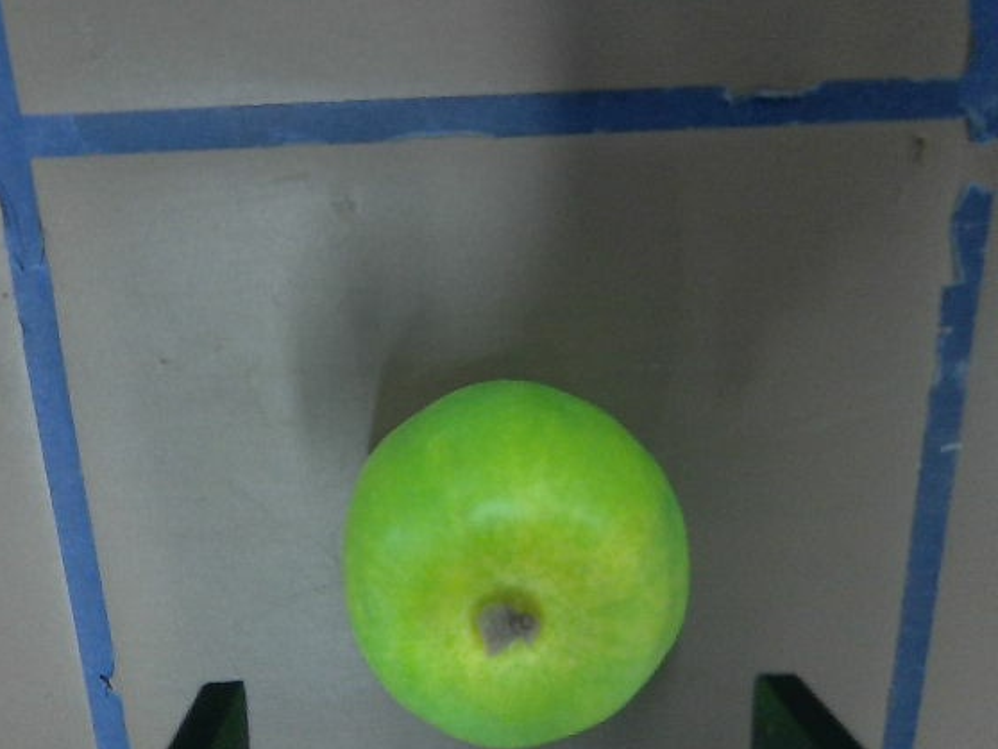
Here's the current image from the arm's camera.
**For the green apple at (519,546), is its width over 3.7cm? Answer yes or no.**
Yes.

